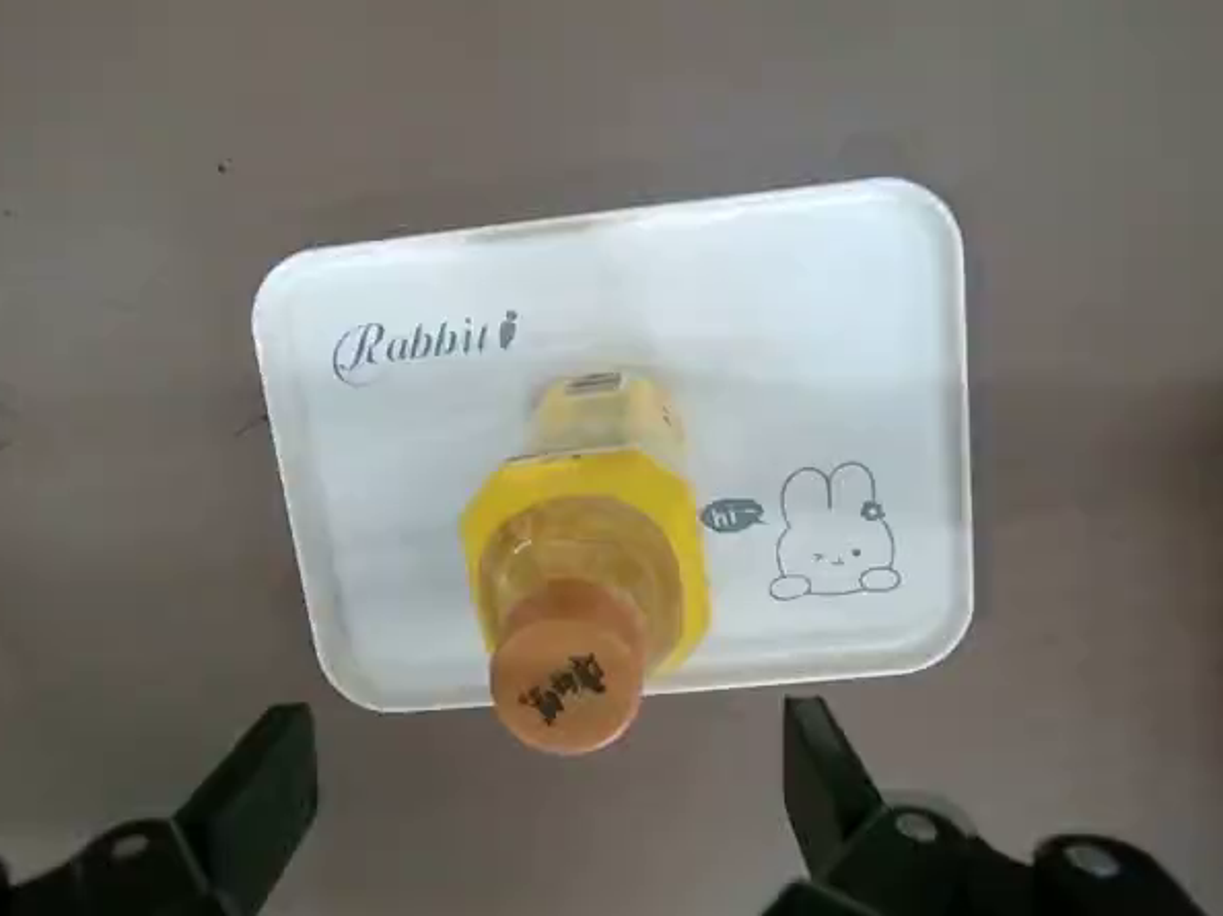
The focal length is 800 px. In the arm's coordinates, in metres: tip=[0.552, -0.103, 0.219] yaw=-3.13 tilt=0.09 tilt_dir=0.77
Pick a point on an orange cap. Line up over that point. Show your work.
Orange cap: at (567, 692)
Spot straight below the gripper: (556, 704)
Offset right in the picture: about 0.003 m
Offset up in the picture: about 0.005 m
Picture right, in the arm's axes = (cos(yaw), sin(yaw)) = (cos(-3.13), sin(-3.13)) = (-1.000, -0.012)
Picture up, in the arm's axes = (-sin(yaw), cos(yaw)) = (0.012, -1.000)
Move = offset right * picture right + offset up * picture up = 0.003 * (-1.000, -0.012) + 0.005 * (0.012, -1.000) = (-0.003, -0.005) m
Target = tip + move = (0.552, -0.103) + (-0.003, -0.005) = (0.549, -0.108) m
Distance to move = sqrt((-0.003)^2 + (-0.005)^2) = 0.006 m
Lined up before moving (within 0.02 m)? 0.006 < 0.02, so yes
